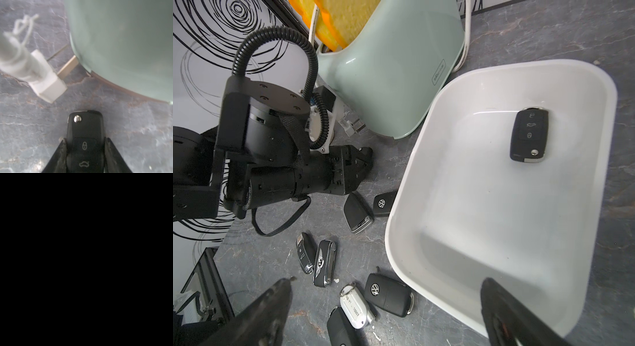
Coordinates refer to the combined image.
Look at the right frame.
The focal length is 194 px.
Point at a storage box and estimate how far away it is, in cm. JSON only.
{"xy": [460, 210], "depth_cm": 24.7}
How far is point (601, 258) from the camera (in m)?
0.171
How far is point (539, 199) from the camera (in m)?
0.206
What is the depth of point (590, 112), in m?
0.174
